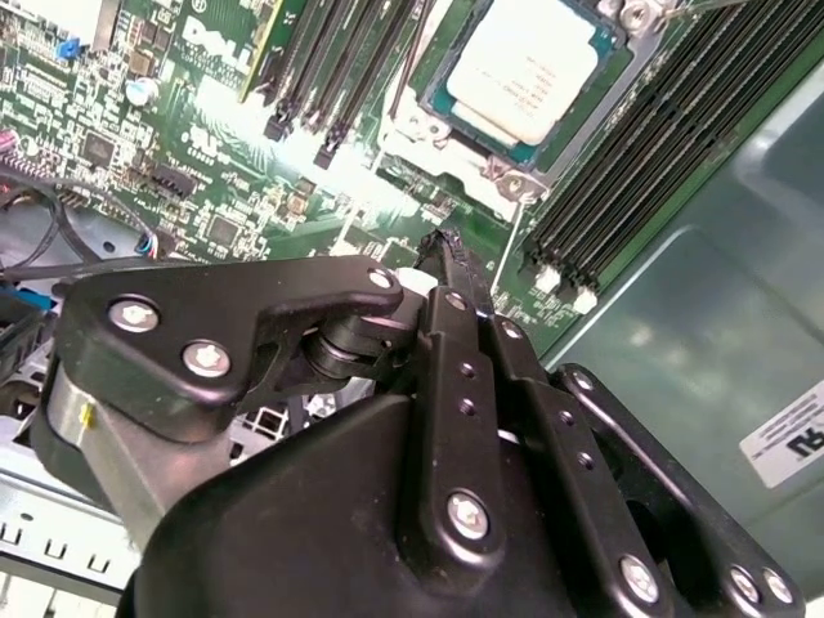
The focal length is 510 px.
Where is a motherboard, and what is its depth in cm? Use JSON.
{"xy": [271, 129], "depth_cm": 18.7}
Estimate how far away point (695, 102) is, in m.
0.192
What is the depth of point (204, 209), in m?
0.224
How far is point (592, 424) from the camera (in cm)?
11.4
